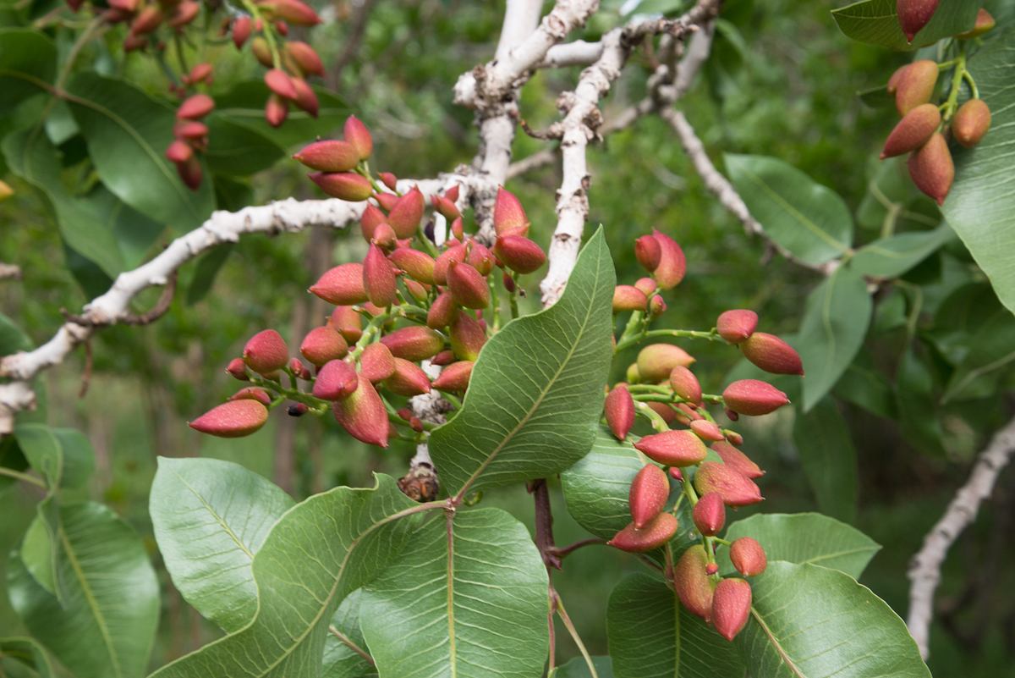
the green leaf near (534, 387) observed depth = 34.3 centimetres
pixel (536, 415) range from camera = 34.8 centimetres
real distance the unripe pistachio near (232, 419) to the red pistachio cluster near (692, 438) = 12.5 centimetres
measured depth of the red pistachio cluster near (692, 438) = 35.1 centimetres
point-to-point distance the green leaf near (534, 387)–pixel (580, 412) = 1.5 centimetres
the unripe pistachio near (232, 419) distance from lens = 36.5 centimetres
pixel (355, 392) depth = 35.2 centimetres
